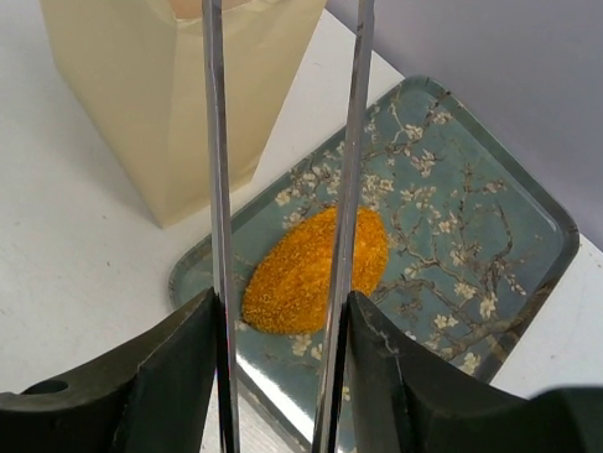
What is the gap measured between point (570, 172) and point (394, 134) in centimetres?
22.5

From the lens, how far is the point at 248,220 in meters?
0.504

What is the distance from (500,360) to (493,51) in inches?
13.78

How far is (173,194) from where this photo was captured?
418 millimetres

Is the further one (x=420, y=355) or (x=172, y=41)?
(x=172, y=41)

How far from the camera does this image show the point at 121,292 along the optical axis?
0.448 m

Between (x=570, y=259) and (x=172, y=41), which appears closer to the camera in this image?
(x=172, y=41)

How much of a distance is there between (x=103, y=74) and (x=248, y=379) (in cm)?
28.7

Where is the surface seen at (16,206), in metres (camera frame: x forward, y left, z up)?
(0.450, 0.266, 0.019)

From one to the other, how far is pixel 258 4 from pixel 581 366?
21.35 inches

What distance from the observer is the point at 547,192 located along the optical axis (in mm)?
623

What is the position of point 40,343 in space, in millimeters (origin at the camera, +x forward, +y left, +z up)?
(413, 226, -101)

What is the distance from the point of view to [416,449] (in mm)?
63

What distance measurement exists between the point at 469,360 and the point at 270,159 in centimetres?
30.9

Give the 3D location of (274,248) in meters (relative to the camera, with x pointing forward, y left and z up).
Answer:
(0.475, 0.027, -0.022)

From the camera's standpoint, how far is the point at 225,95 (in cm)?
32.5

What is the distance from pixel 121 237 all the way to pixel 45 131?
0.440ft

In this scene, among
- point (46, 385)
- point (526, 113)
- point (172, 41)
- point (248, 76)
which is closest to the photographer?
point (46, 385)

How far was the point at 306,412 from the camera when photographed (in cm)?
44.9

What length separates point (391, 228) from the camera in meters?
0.548

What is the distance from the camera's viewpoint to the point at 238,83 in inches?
12.59

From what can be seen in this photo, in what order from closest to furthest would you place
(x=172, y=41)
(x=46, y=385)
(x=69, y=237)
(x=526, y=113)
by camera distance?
(x=46, y=385)
(x=172, y=41)
(x=69, y=237)
(x=526, y=113)

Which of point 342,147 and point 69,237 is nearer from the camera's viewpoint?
point 69,237
